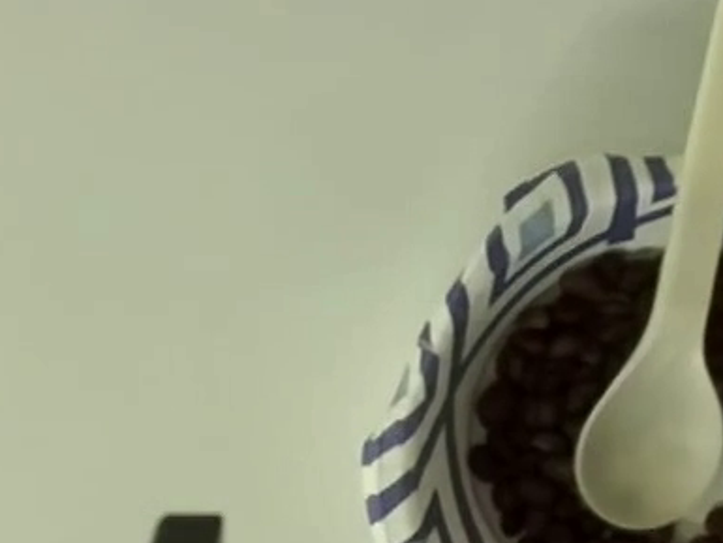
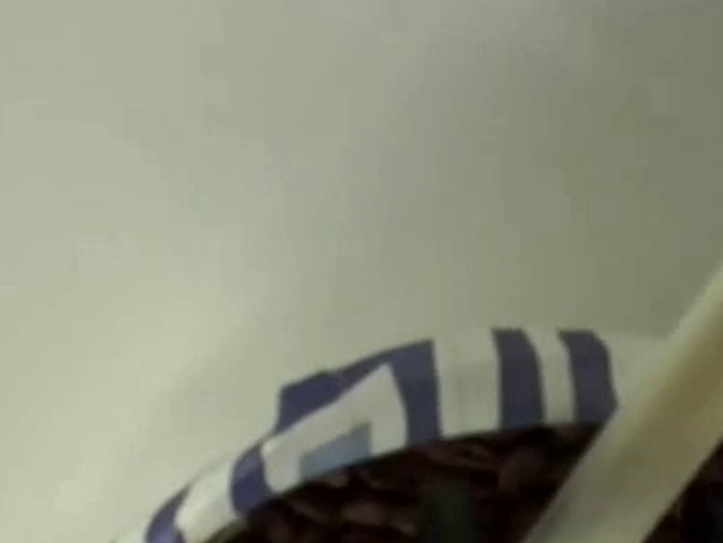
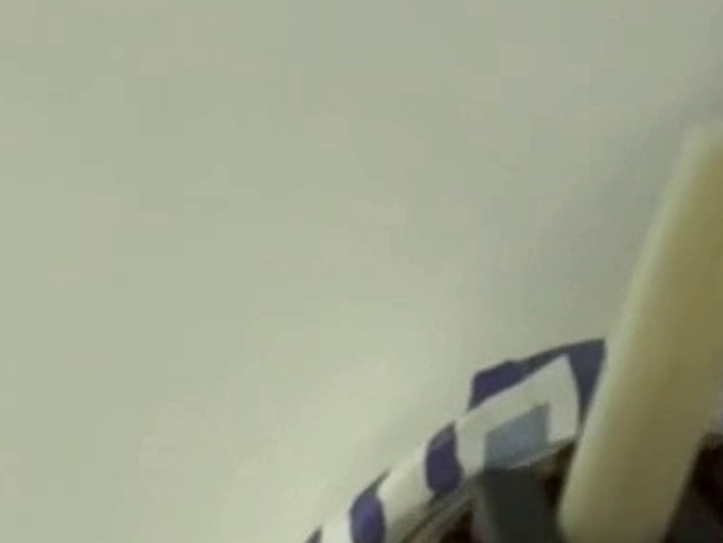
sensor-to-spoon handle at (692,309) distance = 0.143 meters
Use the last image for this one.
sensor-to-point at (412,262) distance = 0.212 meters
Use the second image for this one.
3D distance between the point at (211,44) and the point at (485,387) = 0.052 meters
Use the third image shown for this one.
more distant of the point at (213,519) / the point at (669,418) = The point at (213,519)
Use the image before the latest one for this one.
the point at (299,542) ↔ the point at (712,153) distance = 0.074 meters
